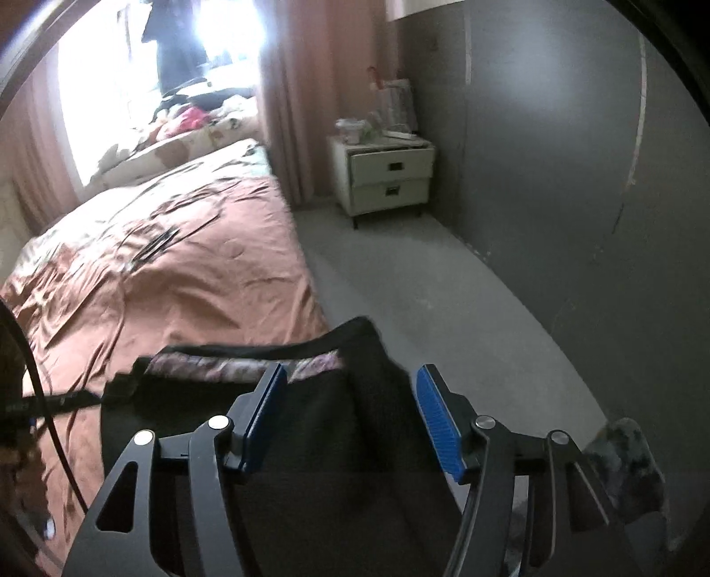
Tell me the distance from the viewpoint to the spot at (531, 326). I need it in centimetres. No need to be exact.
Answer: Roughly 93 cm.
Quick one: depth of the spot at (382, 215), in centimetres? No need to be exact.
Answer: The camera is 160 cm from the spot at (382, 215).
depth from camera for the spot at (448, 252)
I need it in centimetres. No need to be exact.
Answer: It's roughly 130 cm from the lens.
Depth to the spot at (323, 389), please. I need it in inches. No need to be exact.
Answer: Roughly 9 in from the viewpoint.
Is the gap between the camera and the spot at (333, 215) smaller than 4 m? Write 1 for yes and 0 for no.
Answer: 1
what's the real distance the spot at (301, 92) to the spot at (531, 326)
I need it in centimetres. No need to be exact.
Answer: ~156 cm
